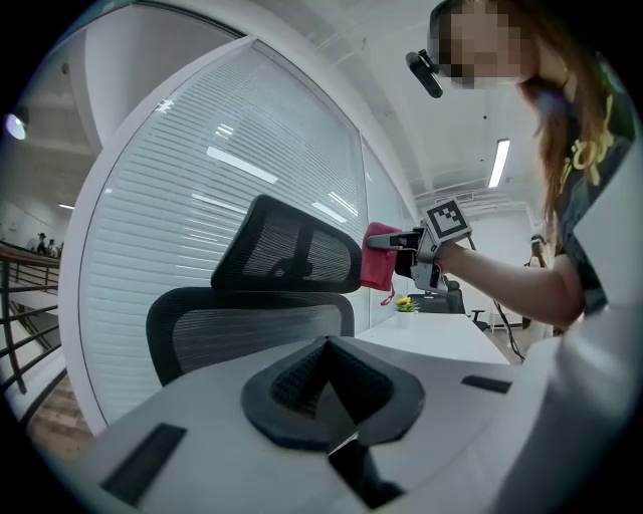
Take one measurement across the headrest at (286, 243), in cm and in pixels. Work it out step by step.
Physical span ≈ 16.9 cm
Edges: (285, 291), (288, 205)
Span in pixels = √((288 − 285)² + (291 − 205)²) = 86 px
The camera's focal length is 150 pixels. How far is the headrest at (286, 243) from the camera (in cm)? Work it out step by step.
Depth = focal length × physical span / span in pixels = 150 × 16.9 / 86 = 29.5 cm
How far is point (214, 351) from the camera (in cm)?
20.4
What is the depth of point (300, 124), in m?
0.596
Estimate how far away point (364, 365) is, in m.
0.067
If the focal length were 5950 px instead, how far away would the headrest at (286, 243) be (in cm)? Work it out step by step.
Depth = focal length × physical span / span in pixels = 5950 × 16.9 / 86 = 1169.2 cm
